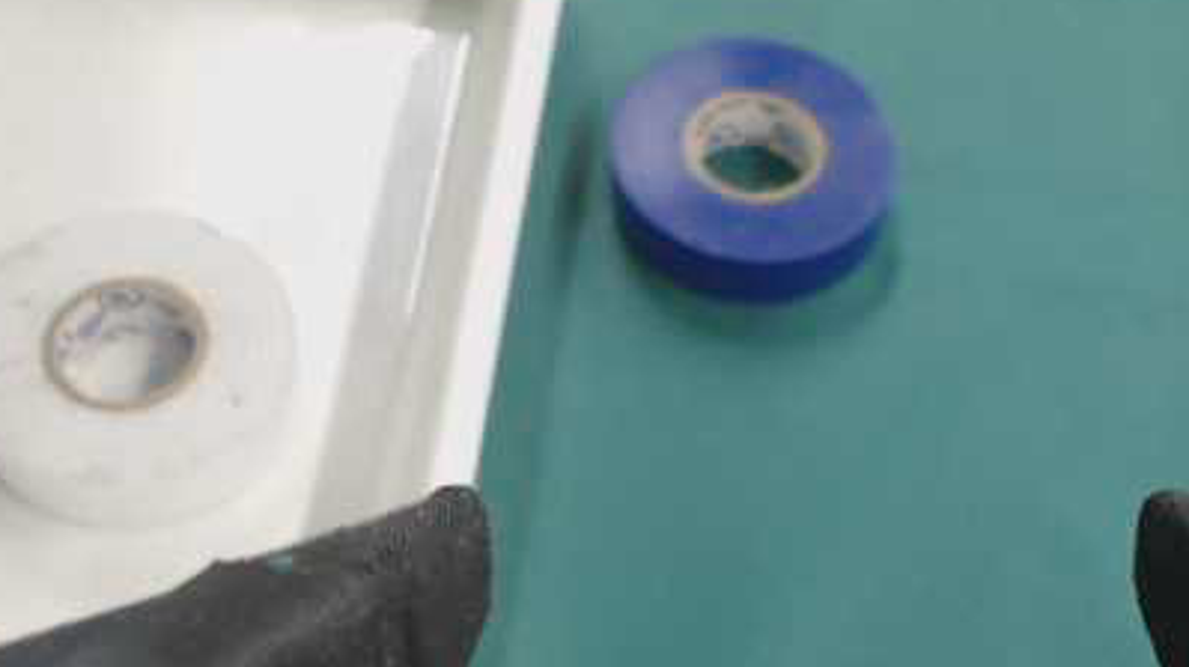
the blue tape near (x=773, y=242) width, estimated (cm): 7
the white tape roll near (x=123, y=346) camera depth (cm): 45
